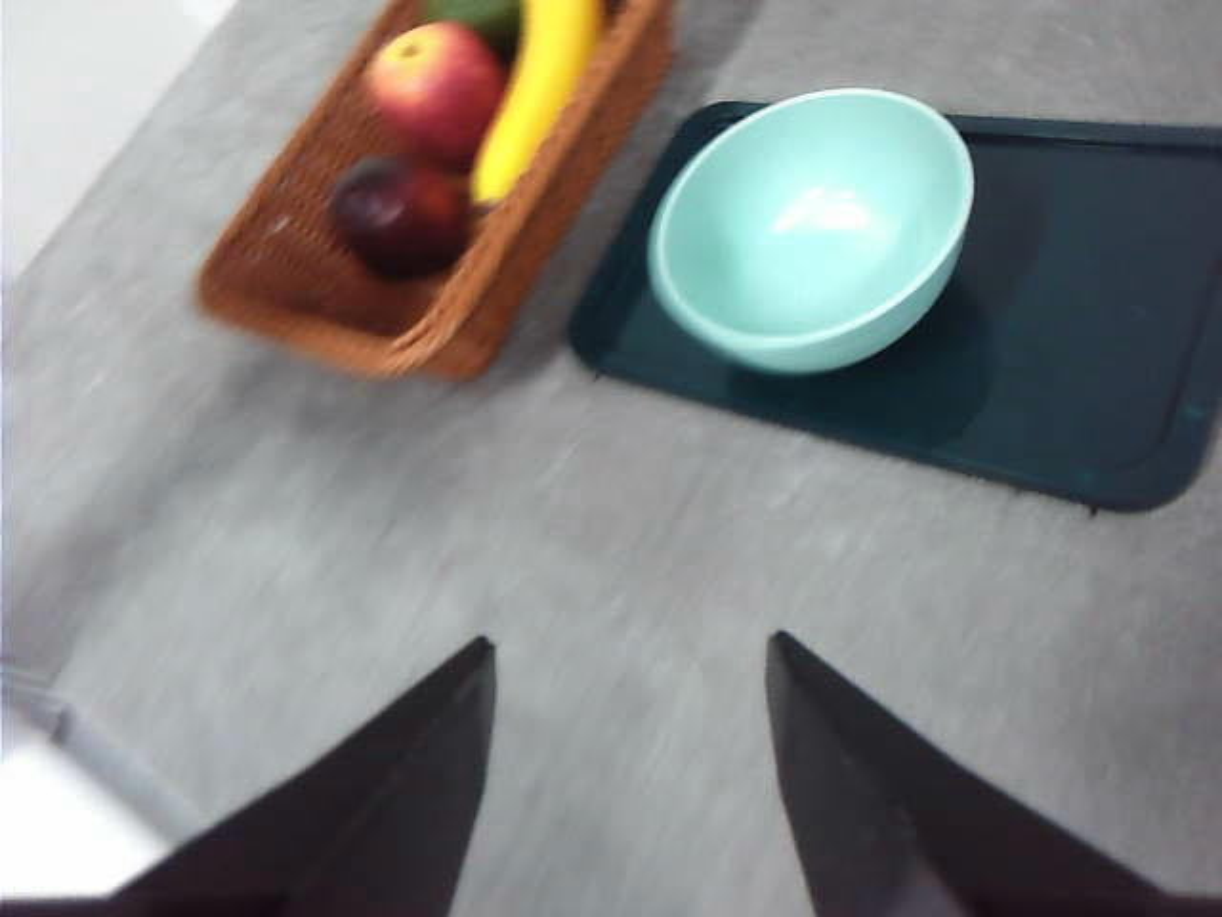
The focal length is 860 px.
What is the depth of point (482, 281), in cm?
38.3
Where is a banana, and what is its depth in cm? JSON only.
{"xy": [562, 29], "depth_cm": 45.3}
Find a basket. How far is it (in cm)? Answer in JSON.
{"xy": [277, 277], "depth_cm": 49.3}
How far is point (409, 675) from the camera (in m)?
0.373
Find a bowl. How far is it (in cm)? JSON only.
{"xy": [808, 237], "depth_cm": 37.9}
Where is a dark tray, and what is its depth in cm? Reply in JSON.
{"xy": [1058, 373], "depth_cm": 31.6}
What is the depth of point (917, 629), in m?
0.299
